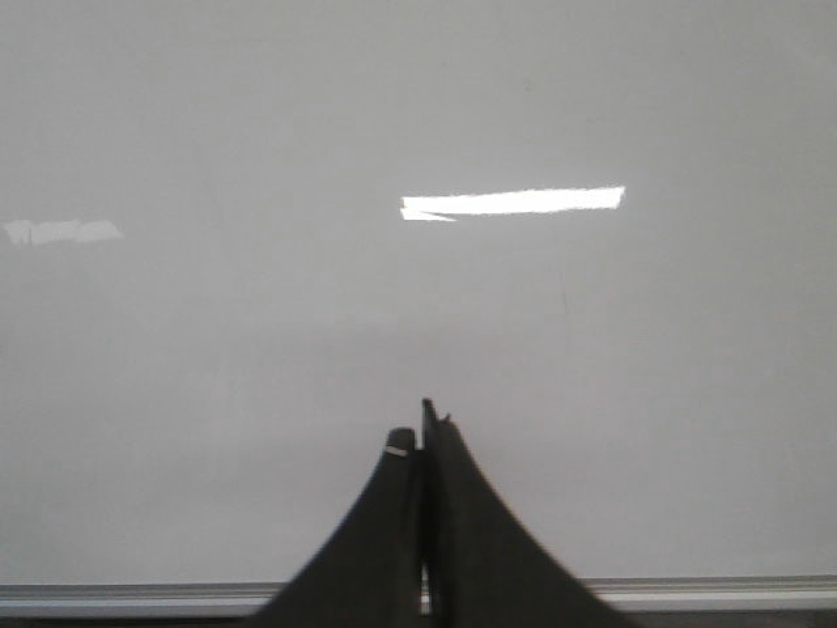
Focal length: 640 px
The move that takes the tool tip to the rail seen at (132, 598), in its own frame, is 166 millimetres left, 220 millimetres down and 189 millimetres forward.
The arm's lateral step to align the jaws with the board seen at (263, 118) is 86 millimetres left.
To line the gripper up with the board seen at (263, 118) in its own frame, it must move 40 millimetres up.
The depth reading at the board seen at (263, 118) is 347 millimetres.
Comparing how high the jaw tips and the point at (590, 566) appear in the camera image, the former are higher.
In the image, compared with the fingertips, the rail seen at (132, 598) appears lower.
